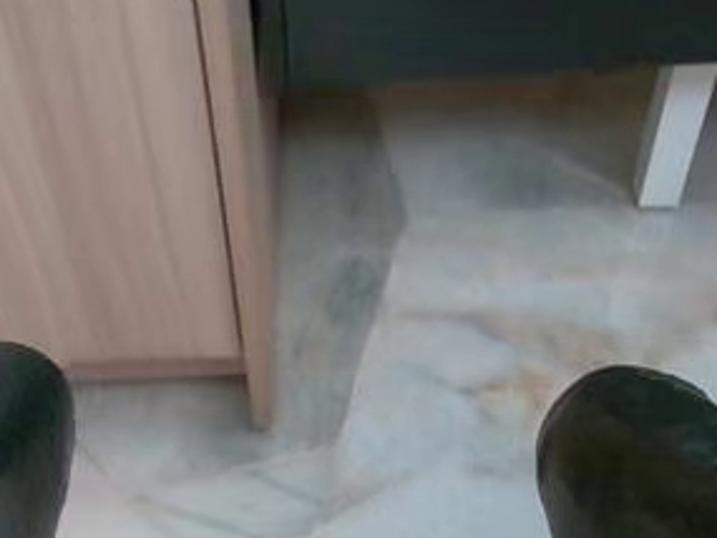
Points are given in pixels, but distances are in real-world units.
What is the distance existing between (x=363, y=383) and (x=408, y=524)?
0.470 feet

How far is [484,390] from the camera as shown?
0.86 metres

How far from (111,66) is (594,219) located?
0.57 metres

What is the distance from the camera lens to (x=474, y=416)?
84.2 cm

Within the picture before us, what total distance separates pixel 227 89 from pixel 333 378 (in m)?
0.34

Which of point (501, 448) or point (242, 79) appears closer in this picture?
point (242, 79)

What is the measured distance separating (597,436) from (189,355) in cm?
68.6

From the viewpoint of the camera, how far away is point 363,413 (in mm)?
843

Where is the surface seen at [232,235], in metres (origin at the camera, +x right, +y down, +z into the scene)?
(-0.086, -0.022, 0.681)

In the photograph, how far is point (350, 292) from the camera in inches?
37.14

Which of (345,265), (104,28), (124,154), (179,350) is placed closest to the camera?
(104,28)

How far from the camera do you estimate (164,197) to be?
0.65 meters

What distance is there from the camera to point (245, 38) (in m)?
0.69

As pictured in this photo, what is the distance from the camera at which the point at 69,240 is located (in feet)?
2.21

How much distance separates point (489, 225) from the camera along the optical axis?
1010 mm

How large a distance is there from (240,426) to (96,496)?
0.431 feet

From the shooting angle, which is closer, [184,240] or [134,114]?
[134,114]

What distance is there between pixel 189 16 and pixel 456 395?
1.368 feet

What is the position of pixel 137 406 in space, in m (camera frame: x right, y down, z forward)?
(-0.190, 0.116, 0.845)

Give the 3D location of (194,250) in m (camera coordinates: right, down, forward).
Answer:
(-0.113, -0.013, 0.687)

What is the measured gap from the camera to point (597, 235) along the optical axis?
3.277 ft

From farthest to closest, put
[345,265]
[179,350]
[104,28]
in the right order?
[345,265]
[179,350]
[104,28]
